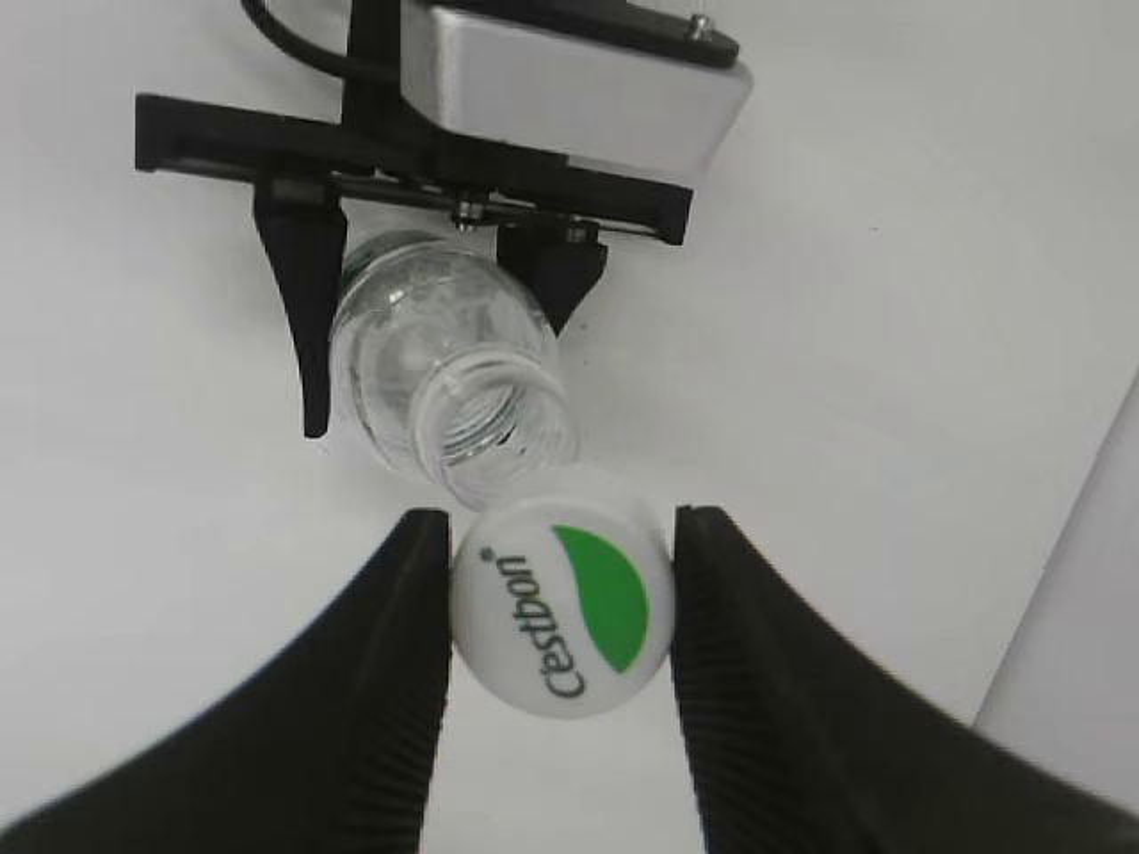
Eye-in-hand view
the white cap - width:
28 millimeters
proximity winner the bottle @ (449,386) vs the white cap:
The white cap
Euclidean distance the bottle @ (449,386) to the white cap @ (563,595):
79 millimeters
